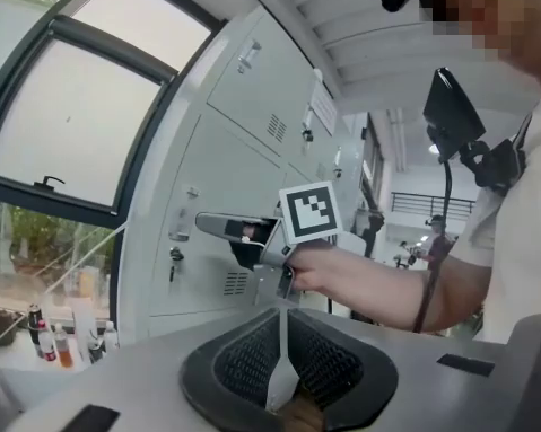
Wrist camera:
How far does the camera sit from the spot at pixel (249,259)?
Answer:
approx. 262 mm
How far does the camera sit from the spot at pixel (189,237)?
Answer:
approx. 332 mm
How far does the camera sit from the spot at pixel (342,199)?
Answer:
approx. 884 mm
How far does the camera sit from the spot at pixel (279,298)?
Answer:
approx. 211 mm
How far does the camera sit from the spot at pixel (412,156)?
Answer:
approx. 4648 mm
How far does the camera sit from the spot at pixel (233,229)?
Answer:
approx. 219 mm
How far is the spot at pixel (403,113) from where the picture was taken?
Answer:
approx. 3506 mm
